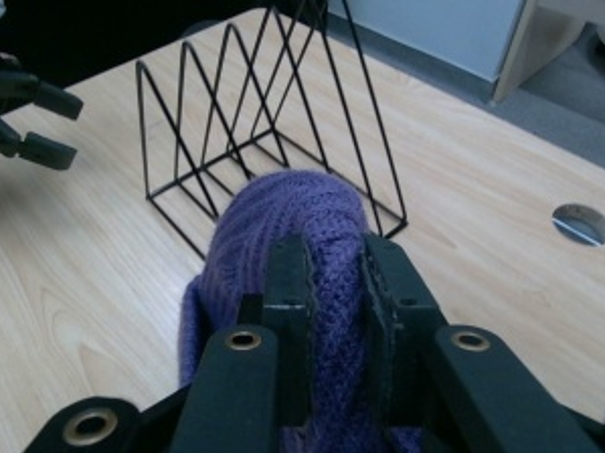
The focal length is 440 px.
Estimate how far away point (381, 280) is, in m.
0.088
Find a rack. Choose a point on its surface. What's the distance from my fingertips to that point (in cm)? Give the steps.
Where the fingertips would meet: pixel (329, 268), depth ~ 11.2 cm
Rack: pixel (249, 124), depth ~ 49.6 cm
Ahead = object depth - fingertip depth = 49.6 - 11.2 = 38.4 cm
Right of the fingertips ~ -5.9 cm
Down from the fingertips ~ -14.0 cm
Total distance = sqrt(ahead**2 + right**2 + down**2) = sqrt(38.4**2 + (-5.9)**2 + (-14.0)**2) = 41.3 cm
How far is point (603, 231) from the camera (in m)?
0.389
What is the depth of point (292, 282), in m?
0.085
